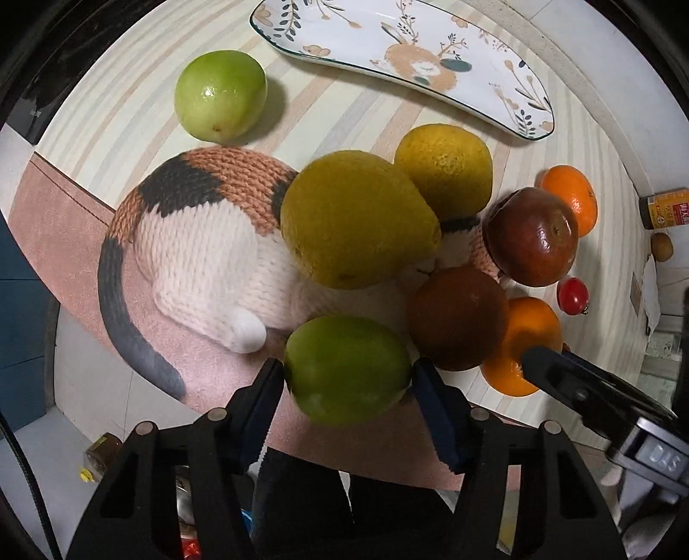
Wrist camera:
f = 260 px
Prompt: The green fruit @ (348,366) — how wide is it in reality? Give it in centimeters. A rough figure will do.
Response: 5 centimetres.

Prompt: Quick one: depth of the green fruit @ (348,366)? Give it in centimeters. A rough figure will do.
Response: 10 centimetres.

